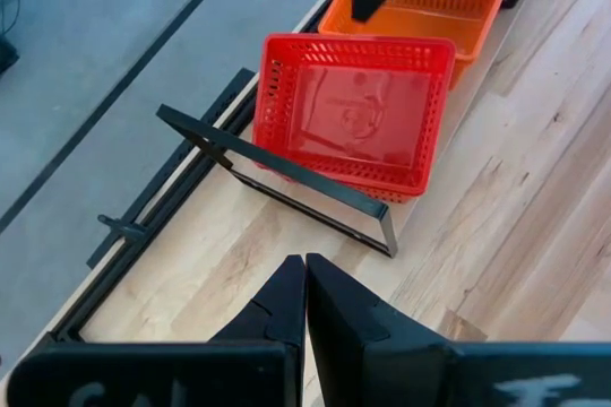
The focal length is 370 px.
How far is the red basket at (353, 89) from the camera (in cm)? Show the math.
Actual size ≈ 16.0 cm
Edge pixels: (256, 97), (439, 123)
Size in the image = sqrt((439 - 256)^2 + (123 - 97)^2) = 185 px
Distance = focal length * actual size / size in the image = 370 * 16.0 / 185 = 32.0 cm
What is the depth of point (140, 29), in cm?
200.7
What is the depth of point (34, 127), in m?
1.982
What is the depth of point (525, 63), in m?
0.415
